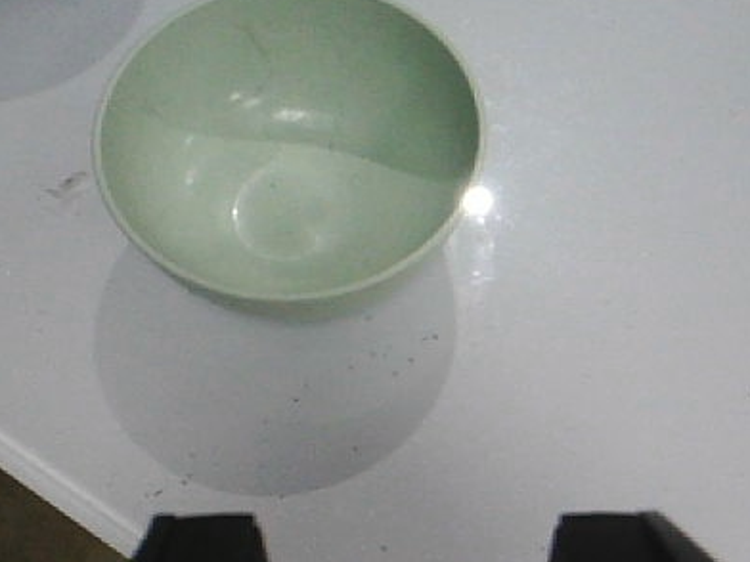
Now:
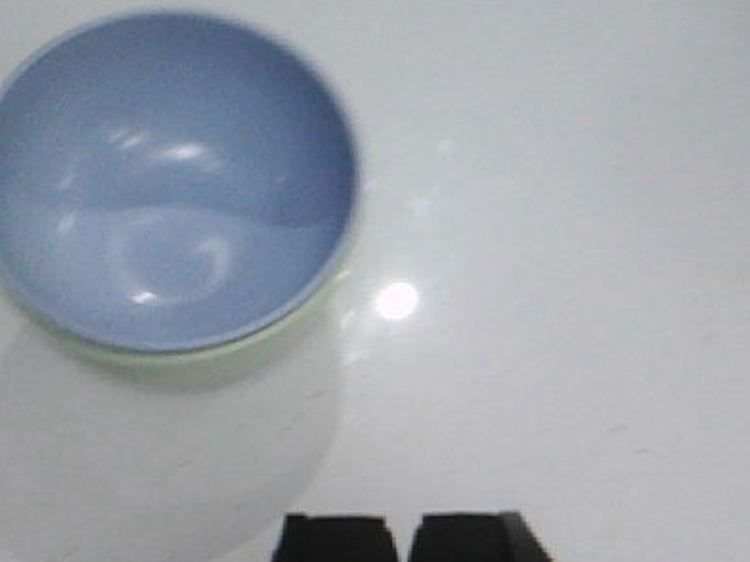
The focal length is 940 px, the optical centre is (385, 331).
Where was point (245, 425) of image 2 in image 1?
[350, 367]
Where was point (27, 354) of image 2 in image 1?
[132, 280]
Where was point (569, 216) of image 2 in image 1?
[704, 155]
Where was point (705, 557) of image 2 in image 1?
out of view
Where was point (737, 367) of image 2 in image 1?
out of view
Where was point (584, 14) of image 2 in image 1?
out of view
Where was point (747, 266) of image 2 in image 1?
out of view
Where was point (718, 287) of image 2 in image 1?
out of view
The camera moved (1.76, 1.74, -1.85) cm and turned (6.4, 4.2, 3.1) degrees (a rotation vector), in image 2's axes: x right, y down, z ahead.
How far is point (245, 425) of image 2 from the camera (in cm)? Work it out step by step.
In image 1: (350, 367)
Lens distortion: small
Without the rotation = (350, 367) rotated by (-6.4, -4.2, -3.1) degrees = (285, 477)
Shift in y = 477 - 425 = 52 px
Pixels from centre = 477 - 331 = 146 px
Depth = (focal length · move down - pixels from centre · move ahead) / shift = (940 · 1.74 - 146 · (-1.85)) / 52 = (1635.6 - (-270.1)) / 52 = 1905.7 / 52 = 36.6 cm
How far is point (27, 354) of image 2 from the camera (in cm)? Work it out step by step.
In image 1: (132, 280)
Lens distortion: small
Without the rotation = (132, 280) rotated by (-6.4, -4.2, -3.1) degrees = (57, 401)
Shift in y = 401 - 354 = 47 px
Pixels from centre = 401 - 331 = 70 px
Depth = (focal length · move down - pixels from centre · move ahead) / shift = (940 · 1.74 - 70 · (-1.85)) / 47 = (1635.6 - (-129.5)) / 47 = 1765.1 / 47 = 37.6 cm
